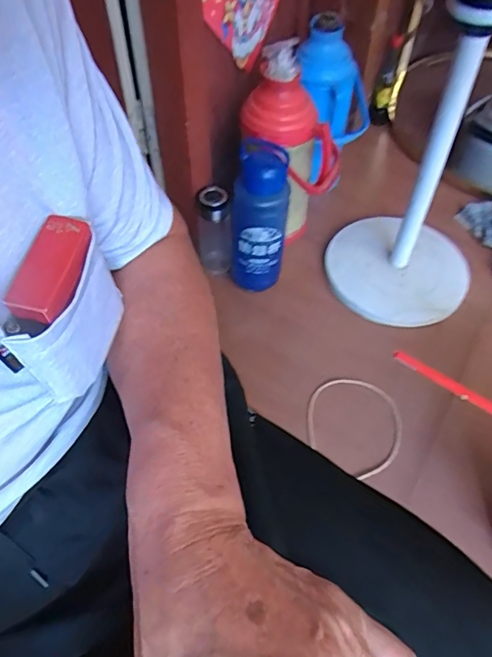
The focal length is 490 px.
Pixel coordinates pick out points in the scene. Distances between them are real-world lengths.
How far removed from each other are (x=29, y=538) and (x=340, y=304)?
831 millimetres

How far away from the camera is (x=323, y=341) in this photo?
0.988 m

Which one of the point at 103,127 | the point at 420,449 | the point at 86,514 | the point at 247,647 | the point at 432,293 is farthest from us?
the point at 432,293

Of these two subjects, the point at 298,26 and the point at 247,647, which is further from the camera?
the point at 298,26

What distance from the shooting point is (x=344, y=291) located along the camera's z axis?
3.452 ft

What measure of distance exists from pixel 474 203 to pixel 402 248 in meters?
0.318

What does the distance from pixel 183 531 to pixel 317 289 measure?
2.899 ft

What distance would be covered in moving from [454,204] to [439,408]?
57.9cm

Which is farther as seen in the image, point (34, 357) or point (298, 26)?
point (298, 26)

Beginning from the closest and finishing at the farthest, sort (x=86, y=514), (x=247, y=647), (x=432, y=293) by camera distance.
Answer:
(x=247, y=647) < (x=86, y=514) < (x=432, y=293)

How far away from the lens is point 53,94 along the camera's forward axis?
0.756 feet

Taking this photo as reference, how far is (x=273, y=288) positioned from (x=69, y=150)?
83.4 centimetres

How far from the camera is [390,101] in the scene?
1341 millimetres

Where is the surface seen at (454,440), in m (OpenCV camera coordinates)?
(0.362, 0.195, 0.854)

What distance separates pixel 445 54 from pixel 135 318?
4.572 ft

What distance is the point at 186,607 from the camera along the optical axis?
206 millimetres

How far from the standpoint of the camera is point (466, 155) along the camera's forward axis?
123.1cm

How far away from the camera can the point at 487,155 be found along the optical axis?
3.867ft

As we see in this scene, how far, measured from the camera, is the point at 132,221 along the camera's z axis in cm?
32.8

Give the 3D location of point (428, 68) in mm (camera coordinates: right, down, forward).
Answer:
(526, -748, 1417)

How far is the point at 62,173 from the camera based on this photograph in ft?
0.819

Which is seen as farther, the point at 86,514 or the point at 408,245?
the point at 408,245

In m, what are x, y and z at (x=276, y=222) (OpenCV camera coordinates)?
(0.055, -0.187, 0.869)
